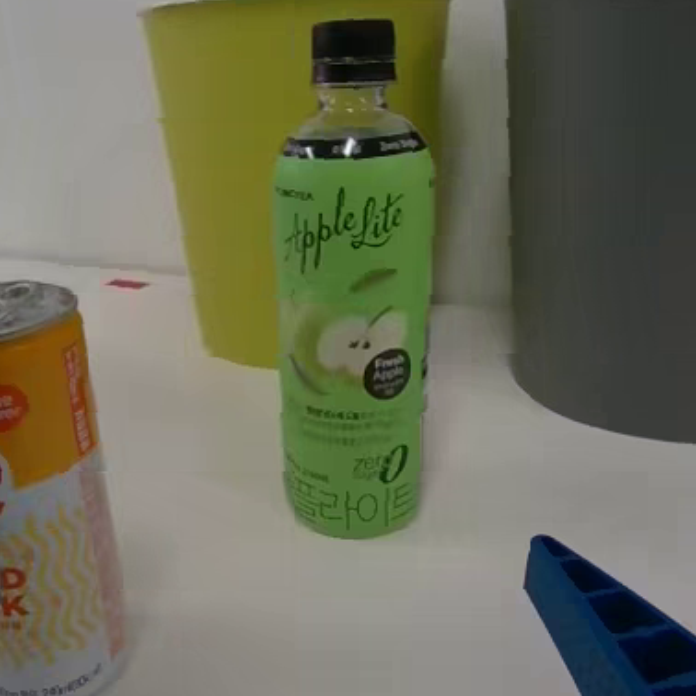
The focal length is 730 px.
Determine the physical width of the green bottle near (350, 319). [centimetres] Answer in JSON.
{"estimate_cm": 6.0}

What's your best estimate of how long the green bottle near (350, 319) is (centimetres)? Answer in JSON.
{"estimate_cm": 20.6}

Estimate the camera's range to the green bottle near (350, 319). [centimetres] Answer in JSON.
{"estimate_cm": 27.3}

